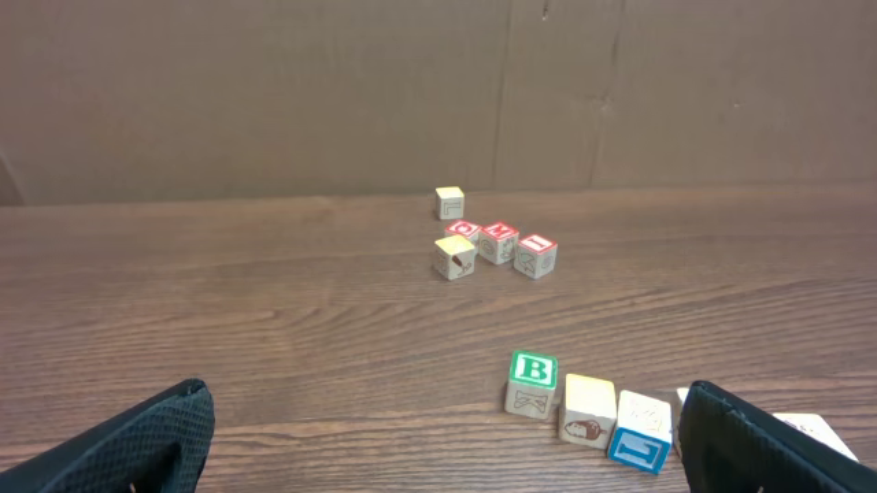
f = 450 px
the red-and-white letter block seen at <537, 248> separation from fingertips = 347 millimetres
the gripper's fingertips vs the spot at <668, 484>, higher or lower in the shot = higher
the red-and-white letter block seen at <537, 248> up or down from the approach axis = down
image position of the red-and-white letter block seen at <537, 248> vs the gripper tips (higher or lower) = higher
